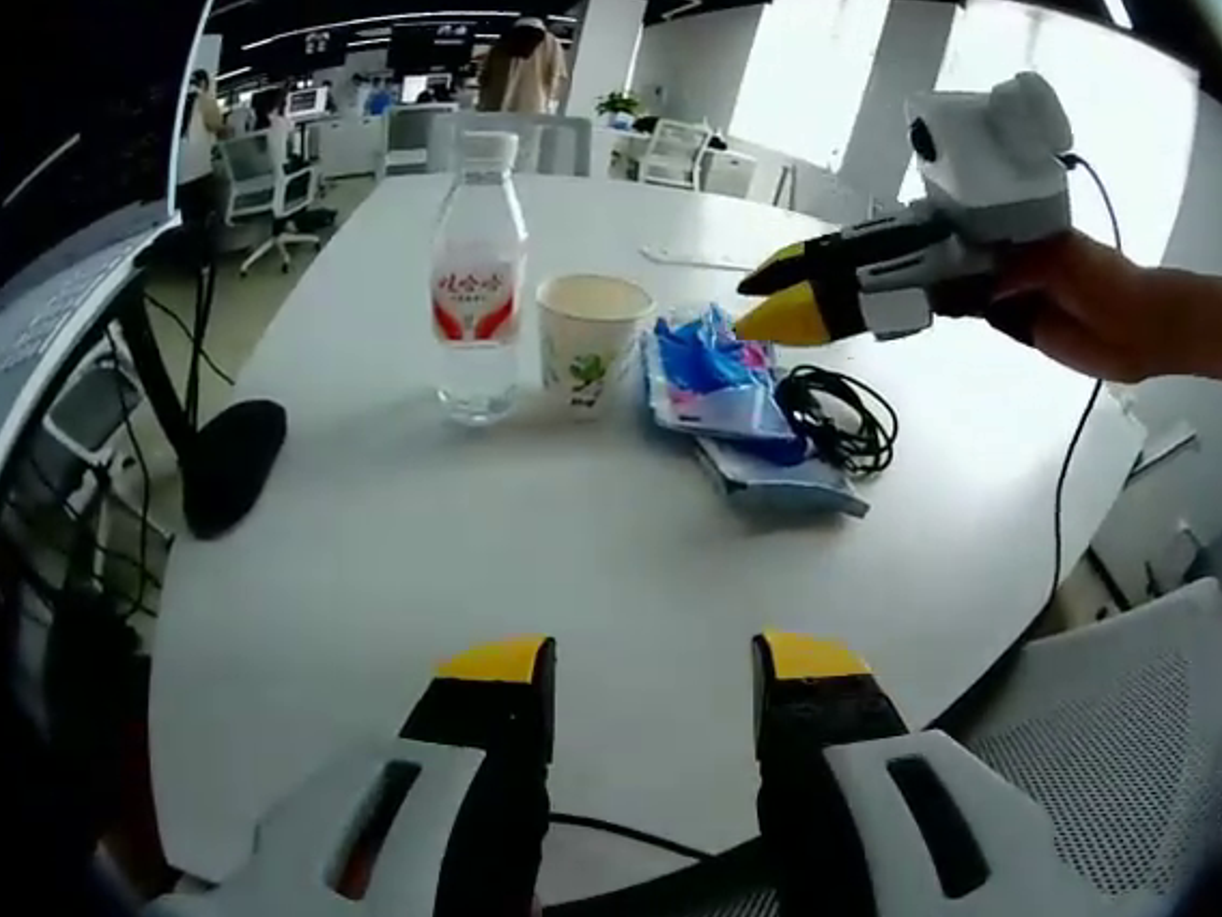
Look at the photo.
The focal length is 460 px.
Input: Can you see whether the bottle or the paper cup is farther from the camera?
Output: Out of the bottle and the paper cup, the one further from the camera is the paper cup.
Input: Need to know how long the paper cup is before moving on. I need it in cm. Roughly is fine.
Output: The object referred to as the paper cup is roughly 9 centimeters long.
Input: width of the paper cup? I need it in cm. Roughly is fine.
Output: The physical width of the paper cup comes out to 6 centimeters.
